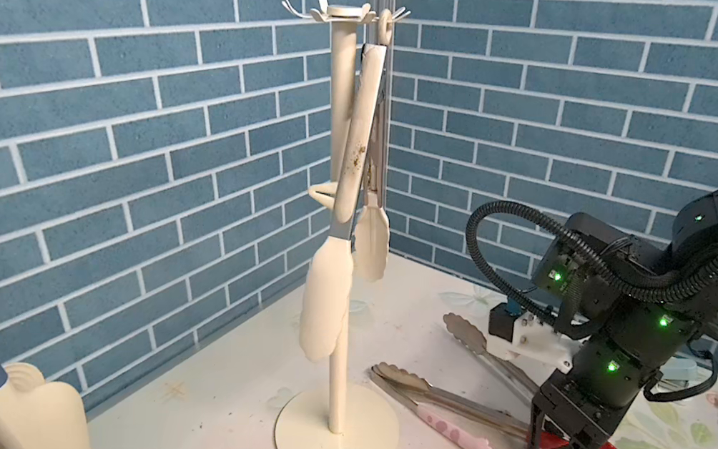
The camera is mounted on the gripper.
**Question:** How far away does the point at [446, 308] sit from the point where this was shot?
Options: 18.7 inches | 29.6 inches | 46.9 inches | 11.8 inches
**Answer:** 29.6 inches

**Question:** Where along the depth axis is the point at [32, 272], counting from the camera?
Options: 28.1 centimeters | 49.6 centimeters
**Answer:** 49.6 centimeters

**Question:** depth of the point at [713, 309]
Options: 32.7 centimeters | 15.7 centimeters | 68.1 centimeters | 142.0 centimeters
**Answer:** 32.7 centimeters

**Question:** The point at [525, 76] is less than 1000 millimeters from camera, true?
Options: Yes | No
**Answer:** Yes

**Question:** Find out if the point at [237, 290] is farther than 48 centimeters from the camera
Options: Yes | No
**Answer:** Yes

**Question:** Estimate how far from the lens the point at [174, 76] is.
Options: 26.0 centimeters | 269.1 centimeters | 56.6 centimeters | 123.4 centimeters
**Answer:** 56.6 centimeters

